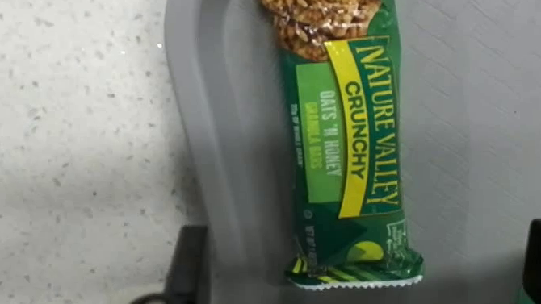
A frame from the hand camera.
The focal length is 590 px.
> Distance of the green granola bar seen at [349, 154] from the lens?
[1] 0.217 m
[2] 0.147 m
1
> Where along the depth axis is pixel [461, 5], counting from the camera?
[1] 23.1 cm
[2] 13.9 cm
1
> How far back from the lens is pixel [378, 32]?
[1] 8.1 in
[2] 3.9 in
1
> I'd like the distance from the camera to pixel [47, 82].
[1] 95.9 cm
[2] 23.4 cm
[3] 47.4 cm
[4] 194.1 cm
2
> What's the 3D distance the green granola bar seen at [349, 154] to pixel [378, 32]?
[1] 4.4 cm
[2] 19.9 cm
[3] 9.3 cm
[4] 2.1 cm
1
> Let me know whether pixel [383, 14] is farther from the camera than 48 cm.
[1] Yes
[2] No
2
